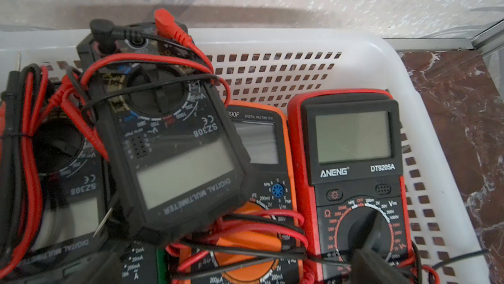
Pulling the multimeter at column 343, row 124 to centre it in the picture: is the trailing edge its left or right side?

right

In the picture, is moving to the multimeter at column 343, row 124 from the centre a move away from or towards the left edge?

away from

